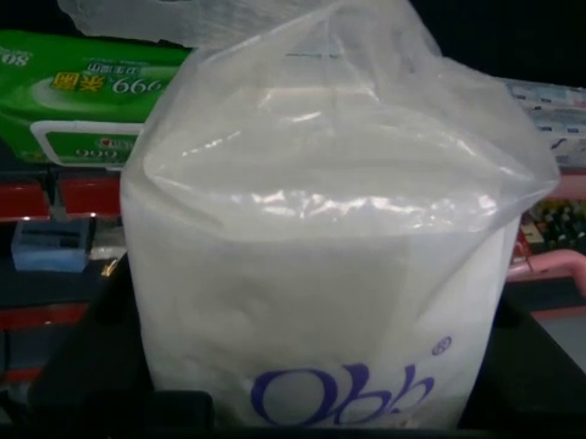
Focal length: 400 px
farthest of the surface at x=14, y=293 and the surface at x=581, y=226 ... The surface at x=581, y=226
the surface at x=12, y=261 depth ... 68 cm
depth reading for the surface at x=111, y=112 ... 27 cm
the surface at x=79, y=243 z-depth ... 69 cm
